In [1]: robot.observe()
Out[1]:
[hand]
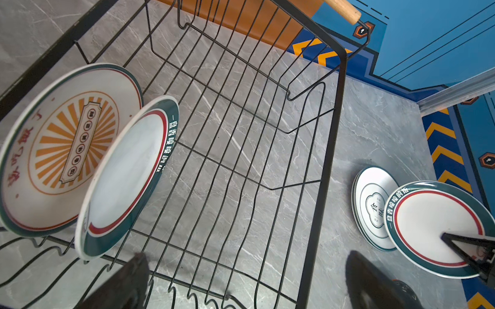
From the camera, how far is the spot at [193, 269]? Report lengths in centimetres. Approximately 31.6 centimeters
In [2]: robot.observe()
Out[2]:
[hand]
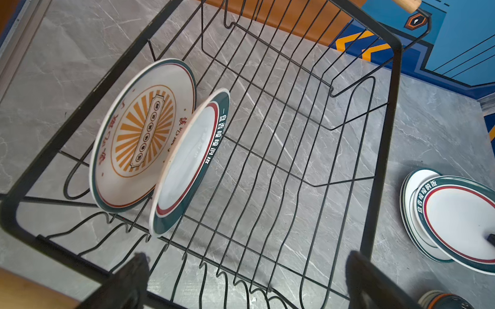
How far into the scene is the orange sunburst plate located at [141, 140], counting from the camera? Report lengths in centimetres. Approximately 23.9 centimeters
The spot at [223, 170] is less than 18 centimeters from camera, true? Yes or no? No
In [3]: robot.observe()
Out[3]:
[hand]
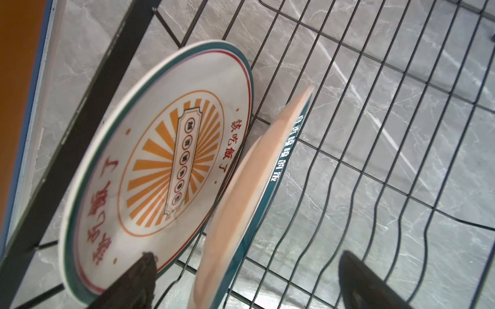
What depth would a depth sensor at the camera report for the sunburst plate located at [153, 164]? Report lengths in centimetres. Approximately 12.7 centimeters
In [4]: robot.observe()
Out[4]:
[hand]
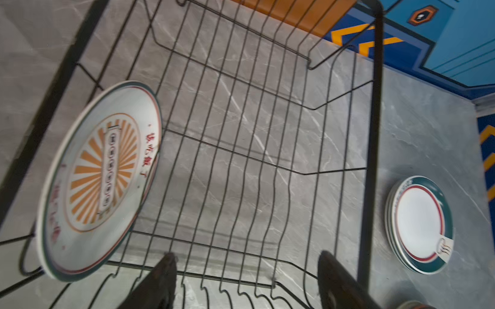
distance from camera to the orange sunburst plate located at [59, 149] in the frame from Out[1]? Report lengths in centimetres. Approximately 19.6 centimeters
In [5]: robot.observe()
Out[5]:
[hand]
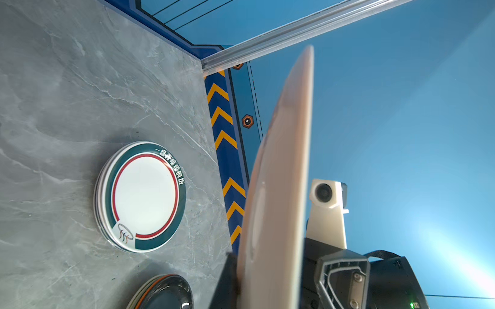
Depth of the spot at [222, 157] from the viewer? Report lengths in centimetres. Approximately 75.1 centimeters
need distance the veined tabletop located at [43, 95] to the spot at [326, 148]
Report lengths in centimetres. Approximately 63.1 centimeters
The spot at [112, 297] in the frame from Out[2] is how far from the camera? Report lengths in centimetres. Approximately 7.0 centimeters
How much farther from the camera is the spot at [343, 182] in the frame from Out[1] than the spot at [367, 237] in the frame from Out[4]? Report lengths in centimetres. 26.7 centimeters
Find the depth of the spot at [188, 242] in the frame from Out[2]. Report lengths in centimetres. Approximately 31.2 centimeters
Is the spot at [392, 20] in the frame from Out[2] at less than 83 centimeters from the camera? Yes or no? Yes
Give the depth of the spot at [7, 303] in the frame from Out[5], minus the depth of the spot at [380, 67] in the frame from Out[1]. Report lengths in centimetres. -37.5 centimeters
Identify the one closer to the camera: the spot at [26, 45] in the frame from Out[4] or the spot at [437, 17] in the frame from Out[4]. The spot at [26, 45] in the frame from Out[4]
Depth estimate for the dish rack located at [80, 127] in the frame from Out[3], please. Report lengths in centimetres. Approximately 9.8 centimeters
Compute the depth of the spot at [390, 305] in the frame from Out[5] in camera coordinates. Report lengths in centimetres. Approximately 22.9 centimeters
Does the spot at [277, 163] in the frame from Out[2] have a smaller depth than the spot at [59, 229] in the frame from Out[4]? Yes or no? No
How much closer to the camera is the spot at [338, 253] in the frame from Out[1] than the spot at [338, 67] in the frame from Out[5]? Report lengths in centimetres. 16.9 centimeters
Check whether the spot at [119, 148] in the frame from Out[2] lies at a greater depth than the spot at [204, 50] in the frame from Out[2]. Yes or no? No
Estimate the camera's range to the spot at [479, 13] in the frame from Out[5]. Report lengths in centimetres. Approximately 48.3 centimeters
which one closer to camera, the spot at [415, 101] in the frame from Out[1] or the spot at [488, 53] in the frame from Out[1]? The spot at [488, 53] in the frame from Out[1]
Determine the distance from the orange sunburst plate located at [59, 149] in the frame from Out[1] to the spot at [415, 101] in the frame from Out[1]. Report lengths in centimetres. Approximately 100.2 centimeters
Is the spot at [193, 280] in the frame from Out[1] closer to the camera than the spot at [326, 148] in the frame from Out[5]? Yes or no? Yes
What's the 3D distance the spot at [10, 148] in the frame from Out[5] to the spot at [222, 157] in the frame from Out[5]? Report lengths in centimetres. Approximately 54.5 centimeters
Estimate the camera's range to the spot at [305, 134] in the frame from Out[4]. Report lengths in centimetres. Approximately 39.5 centimeters
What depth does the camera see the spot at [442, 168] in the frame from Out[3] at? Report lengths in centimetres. Approximately 23.9 centimeters
